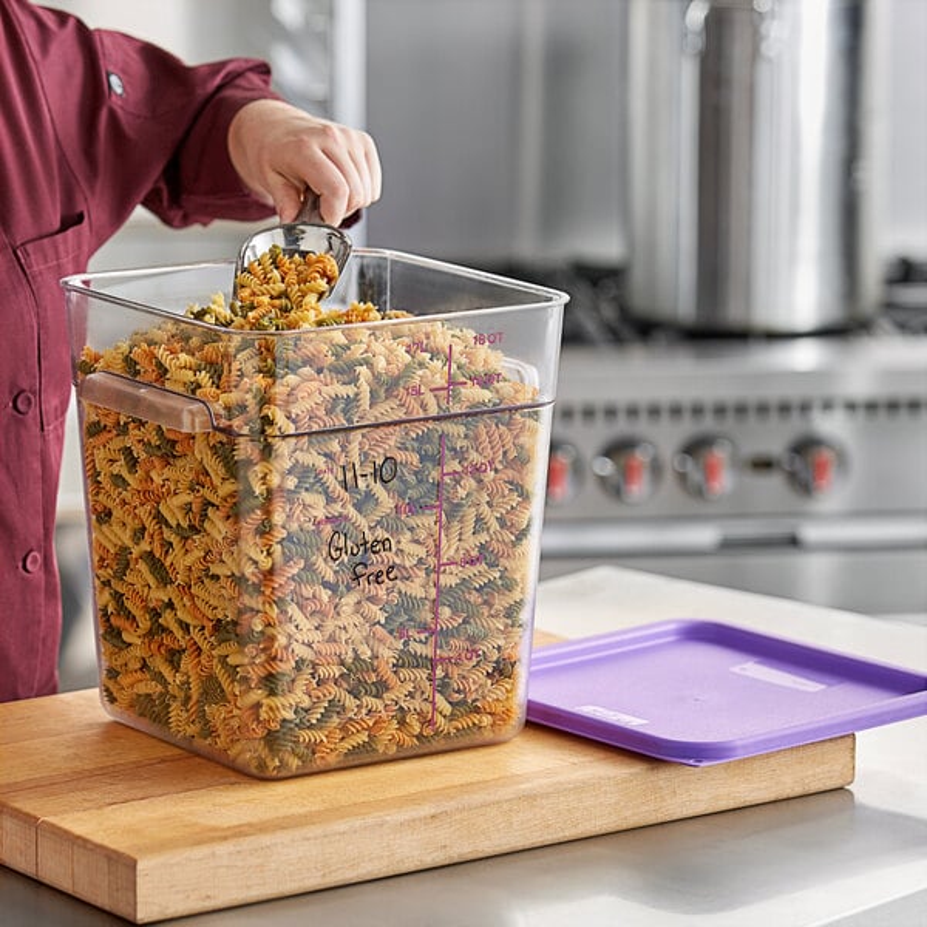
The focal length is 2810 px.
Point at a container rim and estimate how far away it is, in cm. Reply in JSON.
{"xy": [360, 252], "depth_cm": 217.8}
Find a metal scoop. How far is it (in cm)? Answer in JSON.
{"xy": [295, 240], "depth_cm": 213.5}
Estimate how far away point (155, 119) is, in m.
2.575
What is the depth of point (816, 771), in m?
2.063
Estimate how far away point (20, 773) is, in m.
1.973
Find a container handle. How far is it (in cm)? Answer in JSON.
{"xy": [146, 402], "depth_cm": 195.6}
